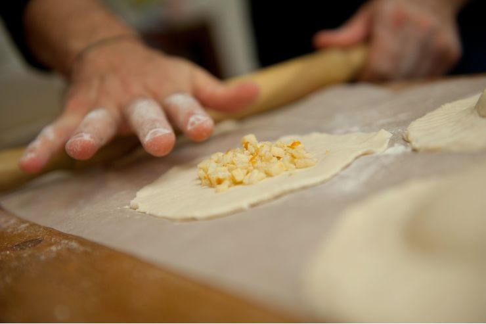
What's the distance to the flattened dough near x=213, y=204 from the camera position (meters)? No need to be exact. 0.38 meters from the camera.
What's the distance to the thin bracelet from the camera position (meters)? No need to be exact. 0.55 meters from the camera.
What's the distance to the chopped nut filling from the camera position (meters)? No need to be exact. 0.40 meters from the camera.
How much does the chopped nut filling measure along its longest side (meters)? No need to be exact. Estimated 0.07 meters.
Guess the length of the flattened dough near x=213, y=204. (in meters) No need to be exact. It measures roughly 0.16 meters.
